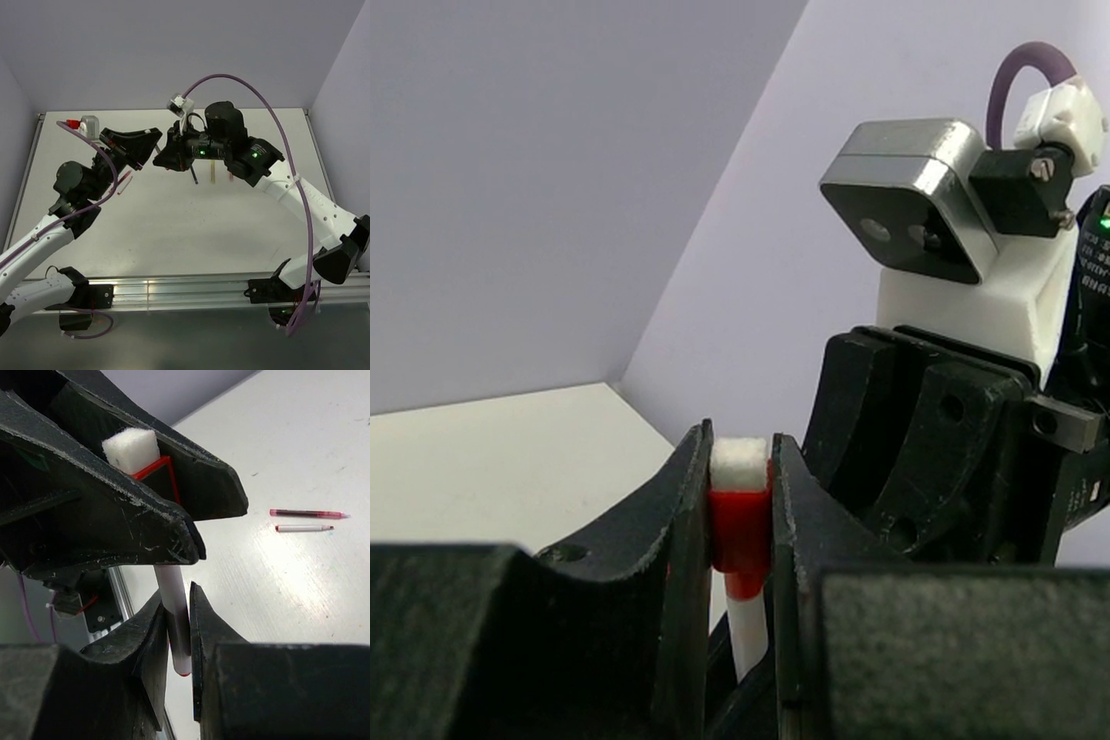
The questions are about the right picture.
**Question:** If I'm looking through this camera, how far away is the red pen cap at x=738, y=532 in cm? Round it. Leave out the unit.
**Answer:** 12

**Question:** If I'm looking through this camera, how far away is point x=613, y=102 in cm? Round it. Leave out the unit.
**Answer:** 68

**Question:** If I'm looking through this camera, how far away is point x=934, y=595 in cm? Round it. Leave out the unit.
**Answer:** 3

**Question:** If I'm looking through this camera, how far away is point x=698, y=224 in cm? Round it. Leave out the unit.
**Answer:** 92

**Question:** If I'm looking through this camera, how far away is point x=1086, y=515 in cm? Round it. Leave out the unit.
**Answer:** 19

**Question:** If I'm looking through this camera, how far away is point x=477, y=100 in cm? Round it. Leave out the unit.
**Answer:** 57

